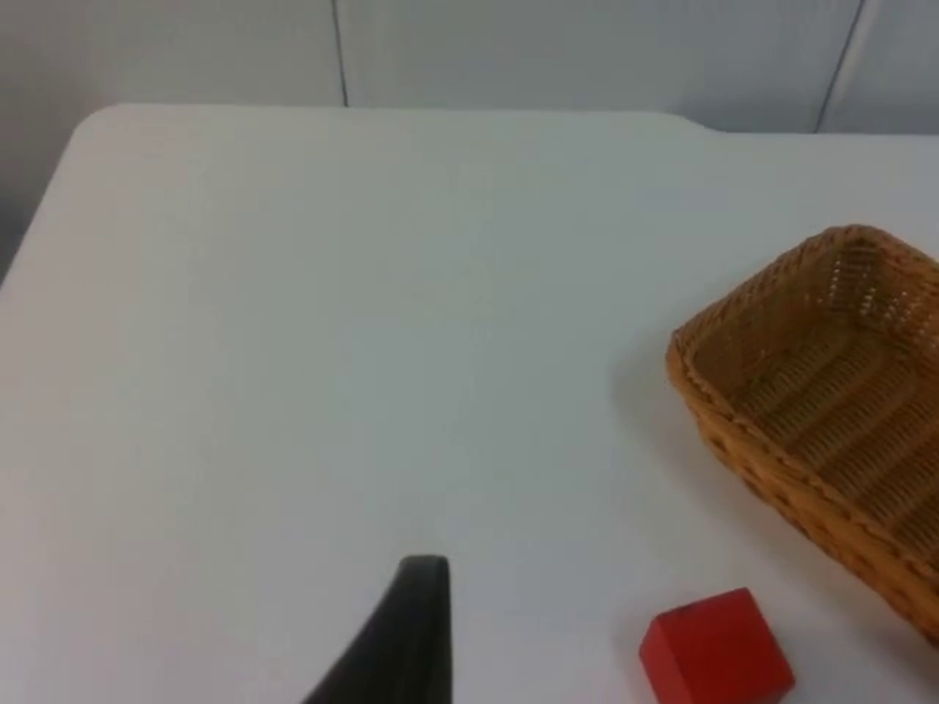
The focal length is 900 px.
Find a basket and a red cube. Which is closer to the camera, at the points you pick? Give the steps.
Basket: pixel (807, 373), depth ≈ 56.0 cm
Red cube: pixel (709, 651), depth ≈ 41.0 cm
Depths: 41.0 < 56.0
Closer: red cube
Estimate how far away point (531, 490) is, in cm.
51.6
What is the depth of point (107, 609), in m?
0.465
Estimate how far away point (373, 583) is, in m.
0.477
